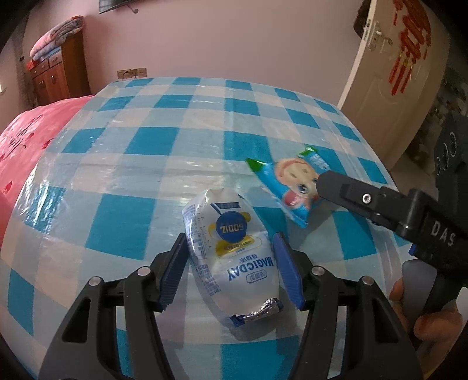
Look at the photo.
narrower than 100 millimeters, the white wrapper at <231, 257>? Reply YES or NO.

YES

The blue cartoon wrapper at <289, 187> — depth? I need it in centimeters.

13.7 centimeters

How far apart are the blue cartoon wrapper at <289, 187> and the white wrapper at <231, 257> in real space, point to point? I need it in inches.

2.8 inches

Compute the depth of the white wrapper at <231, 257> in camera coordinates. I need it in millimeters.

101 millimeters

